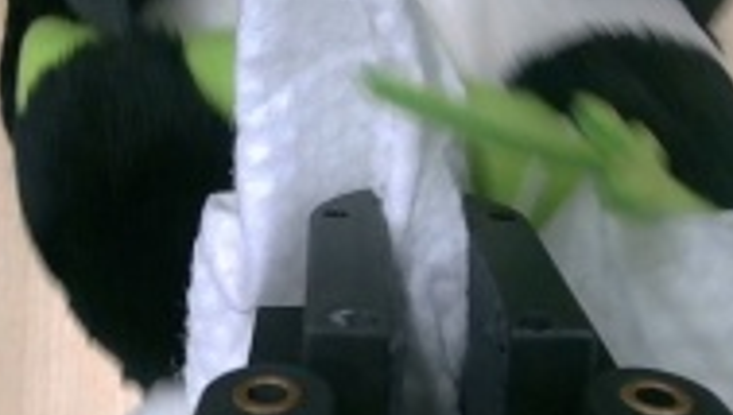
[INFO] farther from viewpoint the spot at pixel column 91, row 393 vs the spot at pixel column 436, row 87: The spot at pixel column 91, row 393.
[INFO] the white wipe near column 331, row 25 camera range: 9 cm.
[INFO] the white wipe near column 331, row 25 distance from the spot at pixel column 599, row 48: 5 cm.
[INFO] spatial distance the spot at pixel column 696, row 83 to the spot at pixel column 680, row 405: 7 cm.
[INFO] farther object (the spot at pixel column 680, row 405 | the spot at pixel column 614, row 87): The spot at pixel column 614, row 87.
